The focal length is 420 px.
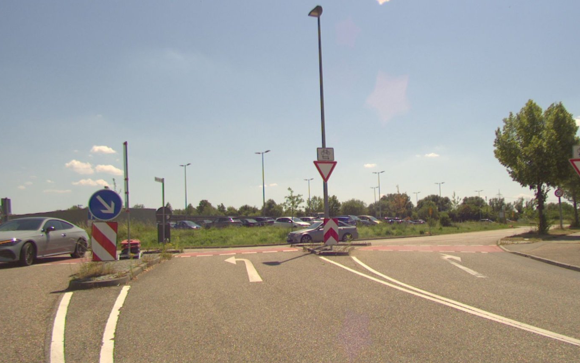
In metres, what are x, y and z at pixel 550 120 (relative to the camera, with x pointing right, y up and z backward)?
(14.94, 3.42, -23.36)

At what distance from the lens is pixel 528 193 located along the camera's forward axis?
21.4 m

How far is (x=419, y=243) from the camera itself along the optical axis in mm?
39473

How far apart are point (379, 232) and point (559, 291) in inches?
1519

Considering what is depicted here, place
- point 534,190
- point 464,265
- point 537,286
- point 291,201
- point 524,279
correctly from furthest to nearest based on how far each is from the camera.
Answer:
point 291,201, point 534,190, point 464,265, point 524,279, point 537,286

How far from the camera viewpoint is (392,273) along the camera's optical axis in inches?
430

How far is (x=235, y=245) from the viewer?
108ft

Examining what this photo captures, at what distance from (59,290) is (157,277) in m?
2.29

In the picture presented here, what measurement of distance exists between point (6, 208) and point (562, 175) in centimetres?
3041

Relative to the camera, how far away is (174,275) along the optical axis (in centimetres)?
1120

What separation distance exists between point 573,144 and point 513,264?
1197cm

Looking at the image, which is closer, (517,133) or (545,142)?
(545,142)

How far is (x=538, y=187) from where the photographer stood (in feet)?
69.9

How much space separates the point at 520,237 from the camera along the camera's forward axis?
76110 mm

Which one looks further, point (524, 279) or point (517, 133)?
point (517, 133)

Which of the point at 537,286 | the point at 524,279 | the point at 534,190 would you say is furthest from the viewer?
the point at 534,190

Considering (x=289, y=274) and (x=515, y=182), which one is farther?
(x=515, y=182)

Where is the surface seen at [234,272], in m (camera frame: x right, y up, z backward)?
(-1.44, -2.33, -11.15)

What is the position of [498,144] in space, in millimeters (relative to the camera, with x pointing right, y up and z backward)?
(11802, 2045, -23203)

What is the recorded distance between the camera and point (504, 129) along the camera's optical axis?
24159 mm

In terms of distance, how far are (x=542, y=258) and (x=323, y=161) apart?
930 cm

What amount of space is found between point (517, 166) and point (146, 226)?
3127 centimetres

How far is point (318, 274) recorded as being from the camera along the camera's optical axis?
34.2 feet
